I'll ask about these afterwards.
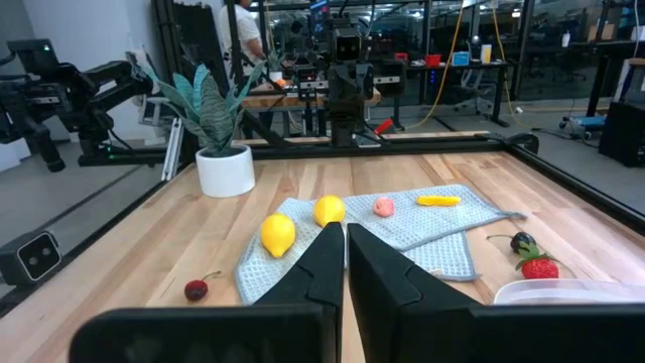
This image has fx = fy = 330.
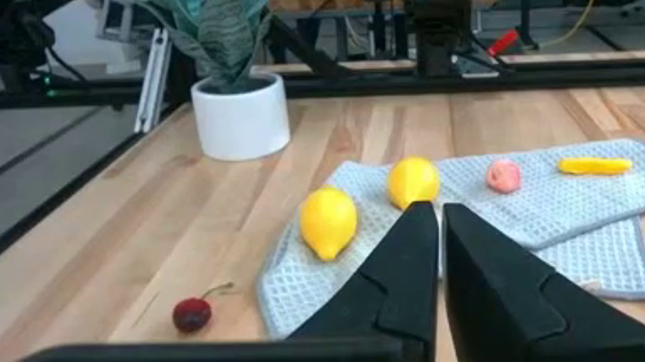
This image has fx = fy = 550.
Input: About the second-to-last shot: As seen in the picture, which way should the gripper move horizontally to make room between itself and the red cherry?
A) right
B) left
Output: A
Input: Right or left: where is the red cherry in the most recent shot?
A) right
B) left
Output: B
